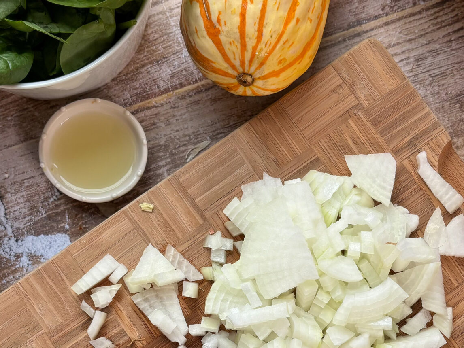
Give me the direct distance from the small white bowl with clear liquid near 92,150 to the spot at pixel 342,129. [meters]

0.140 meters.

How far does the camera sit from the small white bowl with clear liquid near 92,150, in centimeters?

48.4 centimeters.

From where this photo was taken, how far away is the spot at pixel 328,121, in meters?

0.482 meters.

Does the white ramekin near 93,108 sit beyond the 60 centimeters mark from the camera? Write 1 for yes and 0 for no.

0

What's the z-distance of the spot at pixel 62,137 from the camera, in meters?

0.480 meters.

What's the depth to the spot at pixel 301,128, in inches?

19.0 inches.

